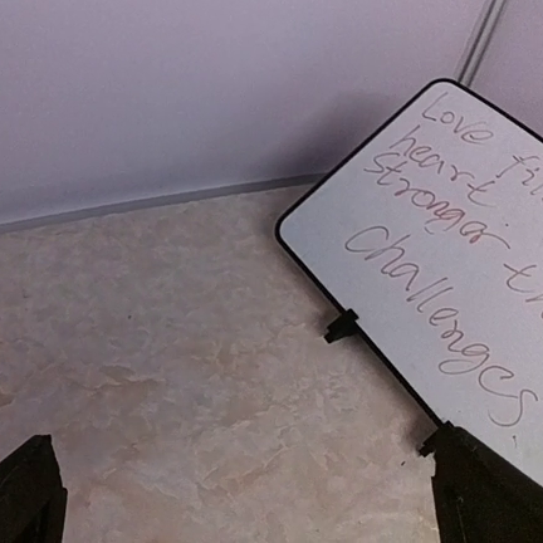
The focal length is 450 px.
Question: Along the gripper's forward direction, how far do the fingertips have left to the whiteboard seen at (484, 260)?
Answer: approx. 27.9 centimetres

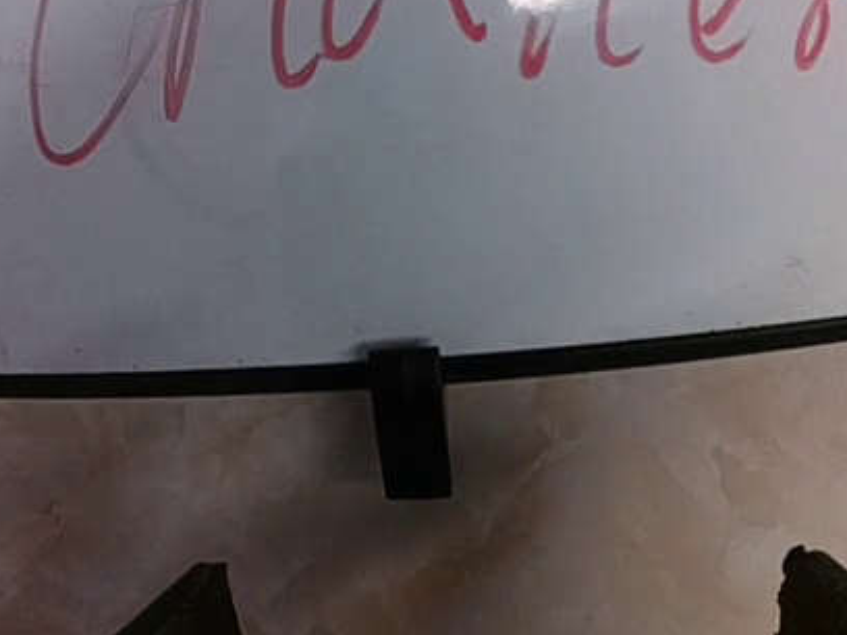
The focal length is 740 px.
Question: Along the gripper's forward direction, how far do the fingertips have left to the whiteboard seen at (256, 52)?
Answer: approx. 5.7 centimetres

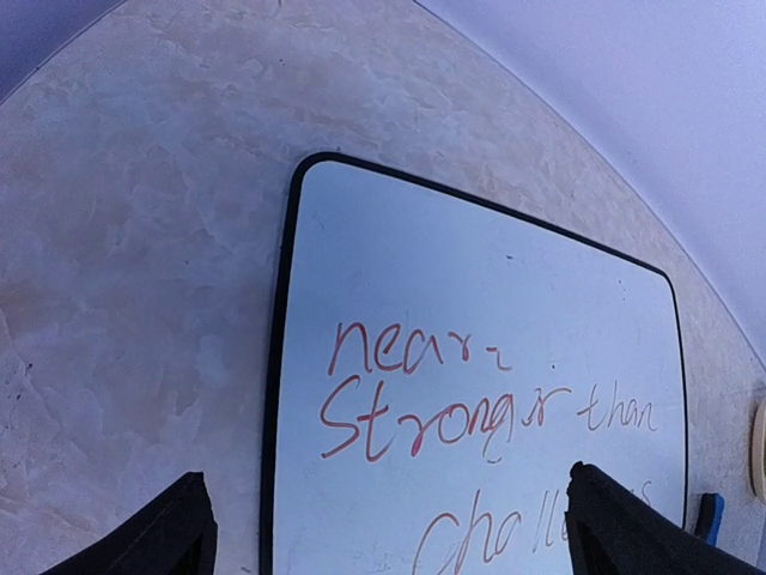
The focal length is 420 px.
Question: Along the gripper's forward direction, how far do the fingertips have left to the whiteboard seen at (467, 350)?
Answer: approx. 14.9 centimetres

